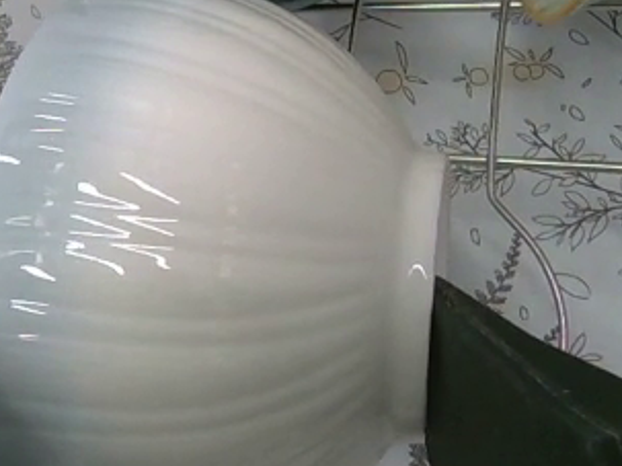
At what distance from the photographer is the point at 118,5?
131 mm

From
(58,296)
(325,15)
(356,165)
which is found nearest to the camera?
(58,296)

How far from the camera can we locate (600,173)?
0.786 feet

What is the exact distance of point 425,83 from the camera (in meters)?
0.258

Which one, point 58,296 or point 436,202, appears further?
point 436,202

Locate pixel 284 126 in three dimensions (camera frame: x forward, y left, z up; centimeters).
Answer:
(12.5, 0.4, 1.7)

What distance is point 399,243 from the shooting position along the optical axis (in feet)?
0.436

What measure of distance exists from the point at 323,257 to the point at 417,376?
2.7 centimetres

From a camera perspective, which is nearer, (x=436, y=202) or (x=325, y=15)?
(x=436, y=202)

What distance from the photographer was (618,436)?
0.080m

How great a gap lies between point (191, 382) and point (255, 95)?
4.5 cm

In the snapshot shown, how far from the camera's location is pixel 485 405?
4.37 inches

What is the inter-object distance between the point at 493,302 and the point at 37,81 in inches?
6.26

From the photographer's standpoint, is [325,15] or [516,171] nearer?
[516,171]

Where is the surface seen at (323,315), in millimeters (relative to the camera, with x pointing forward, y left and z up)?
(123, -2, -12)

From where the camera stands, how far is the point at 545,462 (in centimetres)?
9.2

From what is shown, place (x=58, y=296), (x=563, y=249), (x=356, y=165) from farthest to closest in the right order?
(x=563, y=249) → (x=356, y=165) → (x=58, y=296)

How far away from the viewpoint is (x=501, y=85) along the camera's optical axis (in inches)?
9.92

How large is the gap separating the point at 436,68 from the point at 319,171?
144 mm

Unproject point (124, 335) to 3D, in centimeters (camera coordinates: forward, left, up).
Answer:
(11.1, 2.6, -1.4)

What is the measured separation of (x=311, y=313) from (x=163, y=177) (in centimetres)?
3.0

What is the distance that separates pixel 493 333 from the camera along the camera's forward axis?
0.376 feet

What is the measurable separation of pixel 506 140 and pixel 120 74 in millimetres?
155
